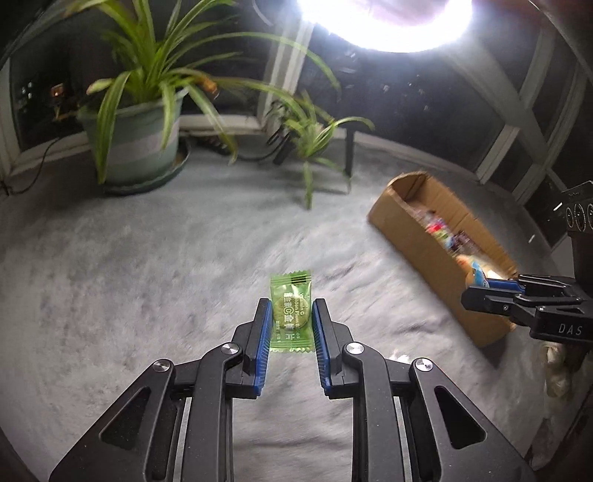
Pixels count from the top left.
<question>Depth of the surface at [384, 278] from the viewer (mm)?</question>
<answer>The surface at [384, 278] lies at roughly 251 mm from the camera.</answer>
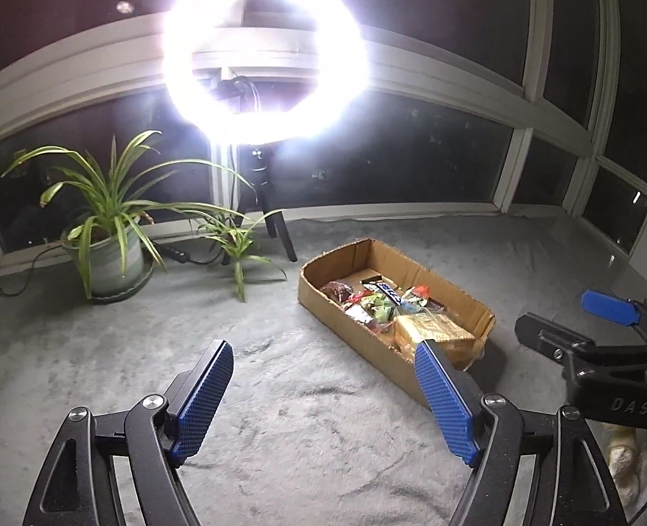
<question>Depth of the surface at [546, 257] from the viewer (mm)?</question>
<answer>The surface at [546, 257] lies at roughly 672 mm from the camera.</answer>
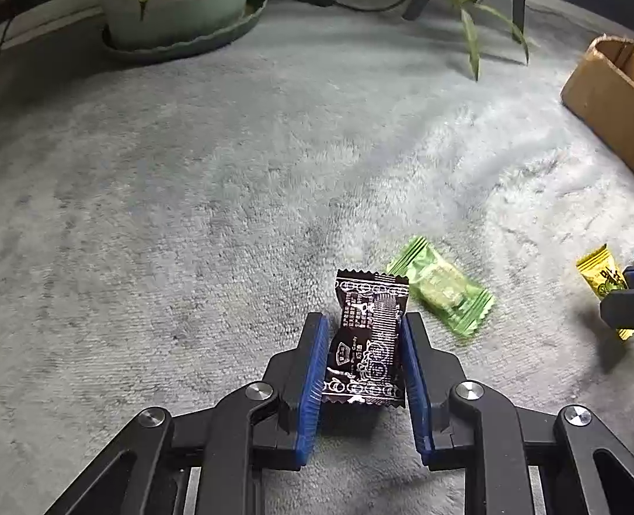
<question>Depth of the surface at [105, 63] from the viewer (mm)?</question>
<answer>The surface at [105, 63] lies at roughly 232 mm from the camera.</answer>
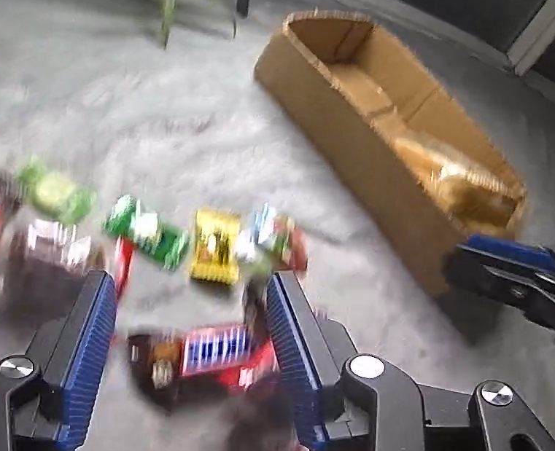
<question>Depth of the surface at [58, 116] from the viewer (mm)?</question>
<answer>The surface at [58, 116] lies at roughly 267 mm from the camera.</answer>
